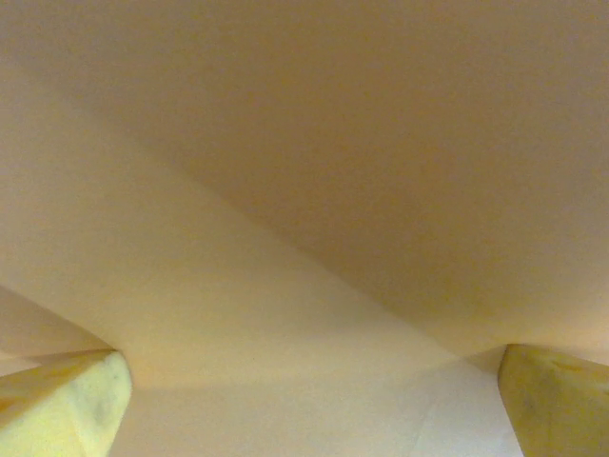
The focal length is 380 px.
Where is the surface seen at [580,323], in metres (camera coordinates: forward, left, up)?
(0.090, -0.067, -0.023)

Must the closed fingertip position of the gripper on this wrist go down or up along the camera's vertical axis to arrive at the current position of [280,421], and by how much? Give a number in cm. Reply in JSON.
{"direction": "down", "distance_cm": 2.0}

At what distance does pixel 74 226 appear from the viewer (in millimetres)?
77

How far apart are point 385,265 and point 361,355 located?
0.089ft

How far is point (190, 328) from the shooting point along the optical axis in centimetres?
9.0

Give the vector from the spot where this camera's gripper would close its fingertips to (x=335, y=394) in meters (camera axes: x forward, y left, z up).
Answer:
(0.007, -0.007, -0.010)

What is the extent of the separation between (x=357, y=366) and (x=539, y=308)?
46mm

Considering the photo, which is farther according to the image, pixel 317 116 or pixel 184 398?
pixel 184 398

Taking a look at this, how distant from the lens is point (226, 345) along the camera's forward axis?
9.2 cm

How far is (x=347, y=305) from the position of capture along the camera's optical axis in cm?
8.7

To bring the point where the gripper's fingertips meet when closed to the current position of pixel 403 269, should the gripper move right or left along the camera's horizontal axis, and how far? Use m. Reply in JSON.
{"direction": "right", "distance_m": 0.020}

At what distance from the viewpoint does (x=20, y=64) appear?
6.3 cm

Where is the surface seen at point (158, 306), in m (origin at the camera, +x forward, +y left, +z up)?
(0.087, 0.034, -0.018)

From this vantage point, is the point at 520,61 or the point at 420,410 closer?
the point at 520,61

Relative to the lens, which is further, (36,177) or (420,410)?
(420,410)

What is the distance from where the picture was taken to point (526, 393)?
83 mm

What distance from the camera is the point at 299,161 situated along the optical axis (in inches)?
2.80

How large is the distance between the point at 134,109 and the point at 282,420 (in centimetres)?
8.8

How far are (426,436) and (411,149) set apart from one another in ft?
0.28

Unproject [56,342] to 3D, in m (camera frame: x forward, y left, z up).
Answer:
(0.091, 0.061, -0.028)

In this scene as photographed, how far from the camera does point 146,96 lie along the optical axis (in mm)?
66

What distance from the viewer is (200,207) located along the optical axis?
0.247ft

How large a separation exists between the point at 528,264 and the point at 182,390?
0.299 ft

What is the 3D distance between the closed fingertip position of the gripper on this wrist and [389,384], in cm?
2.2

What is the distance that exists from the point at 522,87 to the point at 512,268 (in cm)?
3.9
